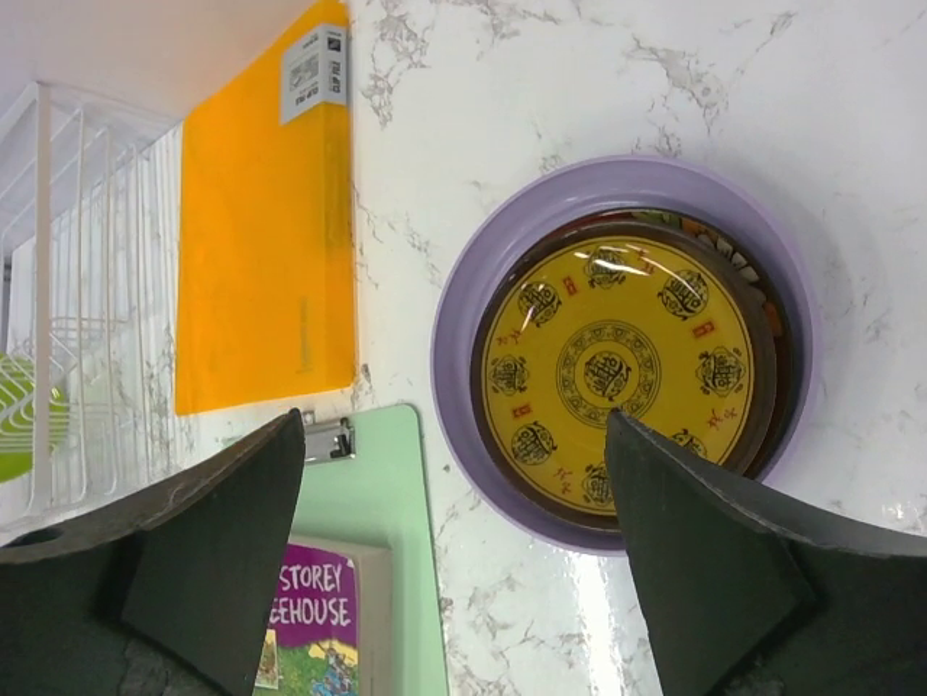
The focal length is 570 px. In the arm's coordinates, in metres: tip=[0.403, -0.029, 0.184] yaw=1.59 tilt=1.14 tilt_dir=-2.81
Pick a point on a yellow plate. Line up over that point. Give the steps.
Yellow plate: pixel (616, 315)
Spot straight below the gripper: (642, 439)
Gap right in the image ≈ -0.004 m
Gap up in the image ≈ 0.062 m
Image right, in the arm's axes = (cos(yaw), sin(yaw)) = (cos(1.59), sin(1.59)) = (-0.019, 1.000)
Image up, in the arm's axes = (-sin(yaw), cos(yaw)) = (-1.000, -0.019)
Move = gap right × image right + gap up × image up = -0.004 × (-0.019, 1.000) + 0.062 × (-1.000, -0.019) = (-0.062, -0.005) m
Target = tip + move = (0.403, -0.029) + (-0.062, -0.005) = (0.341, -0.034) m
Length of the move = √((-0.062)² + (-0.005)²) = 0.062 m
Already lined up (within 0.02 m)? 0.062 ≥ 0.02, so no
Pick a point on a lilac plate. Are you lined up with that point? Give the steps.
Lilac plate: pixel (590, 187)
Spot straight below the gripper: (642, 439)
Gap right in the image ≈ -0.012 m
Gap up in the image ≈ 0.131 m
Image right, in the arm's axes = (cos(yaw), sin(yaw)) = (cos(1.59), sin(1.59)) = (-0.019, 1.000)
Image up, in the arm's axes = (-sin(yaw), cos(yaw)) = (-1.000, -0.019)
Move = gap right × image right + gap up × image up = -0.012 × (-0.019, 1.000) + 0.131 × (-1.000, -0.019) = (-0.131, -0.014) m
Target = tip + move = (0.403, -0.029) + (-0.131, -0.014) = (0.272, -0.043) m
Length of the move = √((-0.131)² + (-0.014)²) = 0.132 m
Lined up (within 0.02 m)? 0.132 ≥ 0.02, so no
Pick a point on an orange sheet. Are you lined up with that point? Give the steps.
Orange sheet: pixel (265, 303)
Spot straight below the gripper: (642, 439)
Gap right in the image ≈ -0.300 m
Gap up in the image ≈ 0.116 m
Image right, in the arm's axes = (cos(yaw), sin(yaw)) = (cos(1.59), sin(1.59)) = (-0.019, 1.000)
Image up, in the arm's axes = (-sin(yaw), cos(yaw)) = (-1.000, -0.019)
Move = gap right × image right + gap up × image up = -0.300 × (-0.019, 1.000) + 0.116 × (-1.000, -0.019) = (-0.110, -0.302) m
Target = tip + move = (0.403, -0.029) + (-0.110, -0.302) = (0.293, -0.331) m
Length of the move = √((-0.110)² + (-0.302)²) = 0.321 m
Lined up (within 0.02 m)? 0.321 ≥ 0.02, so no
